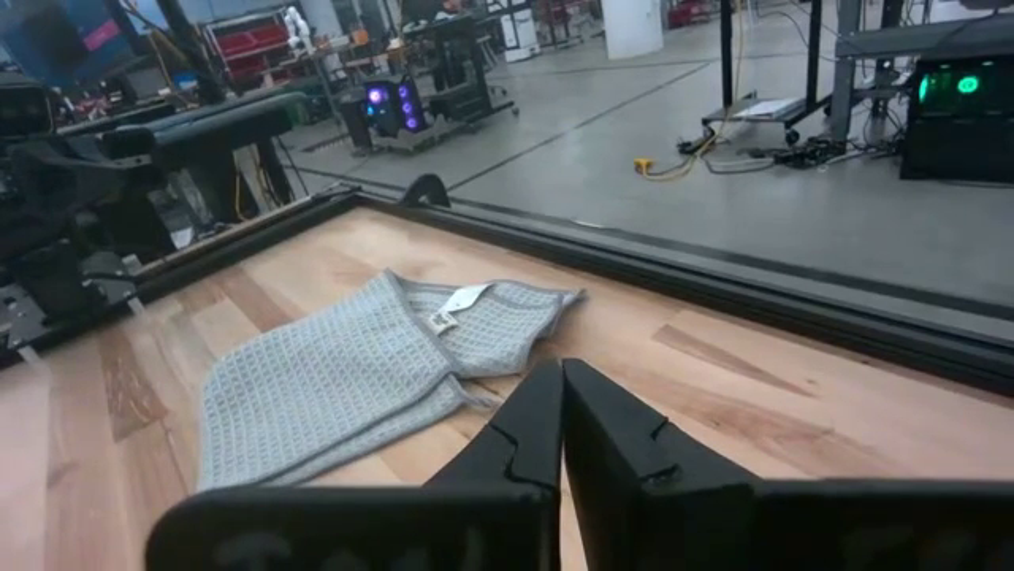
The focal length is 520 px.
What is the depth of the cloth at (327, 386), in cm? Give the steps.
True size ≈ 26.4 cm
Edge pixels: (201, 450), (531, 285)
Apparent size = √((531 - 201)² + (450 - 285)²) = 369 px
Distance from the camera = focal length · true size / apparent size = 520 · 26.4 / 369 = 37.2 cm
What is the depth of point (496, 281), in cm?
43.6
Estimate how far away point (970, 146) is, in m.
2.04
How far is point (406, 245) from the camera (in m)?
0.59
